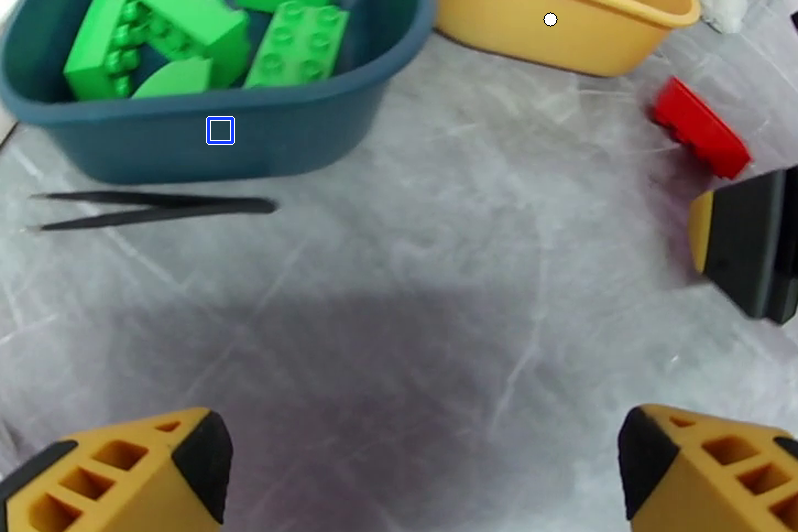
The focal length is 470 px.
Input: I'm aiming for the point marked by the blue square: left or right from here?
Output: Left, no doubt.
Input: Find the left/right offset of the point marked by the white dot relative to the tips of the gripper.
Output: Estimate: 5.4 cm right.
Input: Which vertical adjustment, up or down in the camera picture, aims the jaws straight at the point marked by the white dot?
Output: I'd say up.
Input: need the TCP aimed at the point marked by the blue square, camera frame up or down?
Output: It's up.
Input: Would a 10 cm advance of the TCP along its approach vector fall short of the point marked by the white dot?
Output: yes
